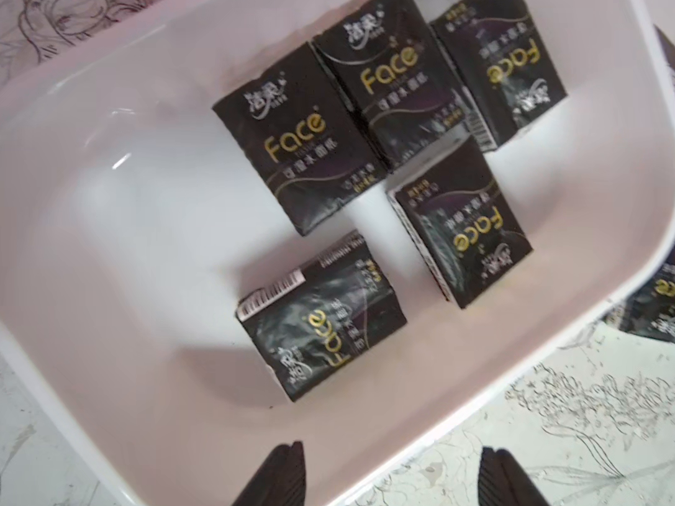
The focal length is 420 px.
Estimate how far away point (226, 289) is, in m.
0.194
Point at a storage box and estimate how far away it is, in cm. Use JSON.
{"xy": [89, 230], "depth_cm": 18.0}
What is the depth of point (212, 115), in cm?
18.7
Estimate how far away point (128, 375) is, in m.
0.169
